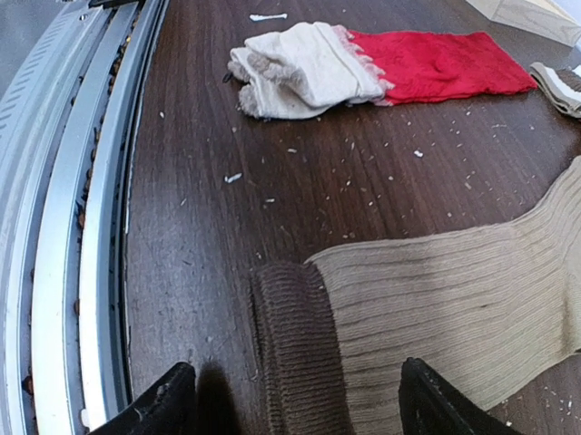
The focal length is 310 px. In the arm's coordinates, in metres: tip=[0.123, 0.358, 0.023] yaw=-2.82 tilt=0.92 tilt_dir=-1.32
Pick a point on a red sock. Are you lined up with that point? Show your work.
Red sock: at (437, 64)
Going straight down, the gripper lands at: (296, 379)
Gap right in the image ~ 0.108 m
Gap up in the image ~ 0.194 m
Image right, in the arm's axes = (cos(yaw), sin(yaw)) = (cos(-2.82), sin(-2.82)) = (-0.949, -0.316)
Image up, in the arm's axes = (-sin(yaw), cos(yaw)) = (0.316, -0.949)
Move = gap right * image right + gap up * image up = 0.108 * (-0.949, -0.316) + 0.194 * (0.316, -0.949) = (-0.041, -0.218) m
Goal = tip + move = (0.123, 0.358) + (-0.041, -0.218) = (0.082, 0.140) m
Length of the move = sqrt((-0.041)**2 + (-0.218)**2) = 0.222 m
Lined up (within 0.02 m)? 0.222 >= 0.02, so no
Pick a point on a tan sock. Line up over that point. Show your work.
Tan sock: at (454, 289)
Going straight down, the gripper lands at: (296, 379)
Gap right in the image ~ 0.072 m
Gap up in the image ~ 0.034 m
Image right, in the arm's axes = (cos(yaw), sin(yaw)) = (cos(-2.82), sin(-2.82)) = (-0.949, -0.316)
Image up, in the arm's axes = (-sin(yaw), cos(yaw)) = (0.316, -0.949)
Move = gap right * image right + gap up * image up = 0.072 * (-0.949, -0.316) + 0.034 * (0.316, -0.949) = (-0.058, -0.055) m
Goal = tip + move = (0.123, 0.358) + (-0.058, -0.055) = (0.065, 0.303) m
Length of the move = sqrt((-0.058)**2 + (-0.055)**2) = 0.080 m
Already lined up (within 0.02 m)? 0.080 >= 0.02, so no
